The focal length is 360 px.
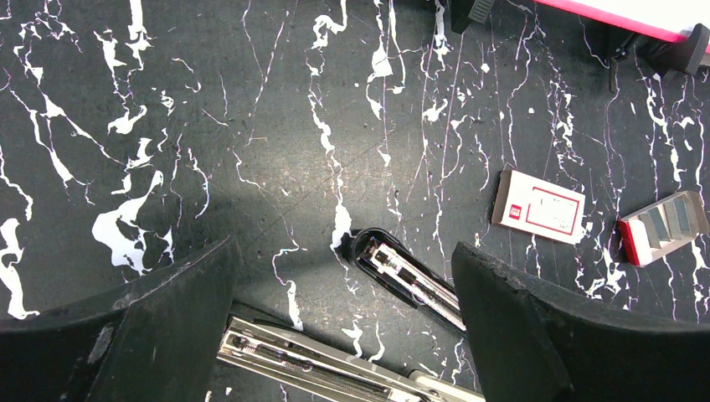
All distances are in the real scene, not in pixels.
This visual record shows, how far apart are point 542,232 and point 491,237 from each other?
0.037 metres

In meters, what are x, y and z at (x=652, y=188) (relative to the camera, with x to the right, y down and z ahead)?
(0.257, -0.013, 0.302)

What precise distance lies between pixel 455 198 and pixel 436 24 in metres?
0.121

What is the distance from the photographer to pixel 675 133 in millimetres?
309

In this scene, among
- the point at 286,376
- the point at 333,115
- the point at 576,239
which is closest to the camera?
the point at 286,376

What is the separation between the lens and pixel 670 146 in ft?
1.009

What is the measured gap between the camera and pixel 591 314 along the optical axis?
0.242ft

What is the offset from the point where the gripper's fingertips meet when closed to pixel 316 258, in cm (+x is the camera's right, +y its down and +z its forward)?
(-1.8, 1.6, 7.8)

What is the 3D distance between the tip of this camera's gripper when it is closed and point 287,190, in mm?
86

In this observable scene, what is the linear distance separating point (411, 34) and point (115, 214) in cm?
21.5

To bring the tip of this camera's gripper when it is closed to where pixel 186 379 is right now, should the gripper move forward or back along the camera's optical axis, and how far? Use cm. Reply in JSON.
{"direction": "back", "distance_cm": 4.7}

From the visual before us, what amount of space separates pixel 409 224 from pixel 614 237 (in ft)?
0.600

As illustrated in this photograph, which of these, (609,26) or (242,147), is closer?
(242,147)

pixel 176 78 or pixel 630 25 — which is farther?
pixel 630 25

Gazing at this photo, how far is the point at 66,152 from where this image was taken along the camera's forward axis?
0.192m

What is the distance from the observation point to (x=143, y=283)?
0.318 feet

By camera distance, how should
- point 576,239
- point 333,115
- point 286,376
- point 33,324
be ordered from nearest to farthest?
point 33,324 < point 286,376 < point 333,115 < point 576,239

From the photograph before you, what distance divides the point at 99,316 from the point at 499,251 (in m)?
0.249

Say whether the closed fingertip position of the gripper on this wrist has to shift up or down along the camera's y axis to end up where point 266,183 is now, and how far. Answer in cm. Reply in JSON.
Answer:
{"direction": "up", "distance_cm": 3.0}

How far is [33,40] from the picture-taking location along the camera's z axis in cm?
18.8

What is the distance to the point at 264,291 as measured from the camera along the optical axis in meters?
0.219

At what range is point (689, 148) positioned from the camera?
1.028ft

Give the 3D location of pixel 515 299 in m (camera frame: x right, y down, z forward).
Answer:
(0.043, 0.024, 0.092)

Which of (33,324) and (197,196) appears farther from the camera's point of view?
(197,196)

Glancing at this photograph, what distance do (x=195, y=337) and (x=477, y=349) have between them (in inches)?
3.54

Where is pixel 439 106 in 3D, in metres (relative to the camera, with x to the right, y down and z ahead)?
(0.063, -0.068, 0.250)

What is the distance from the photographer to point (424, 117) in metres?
0.247
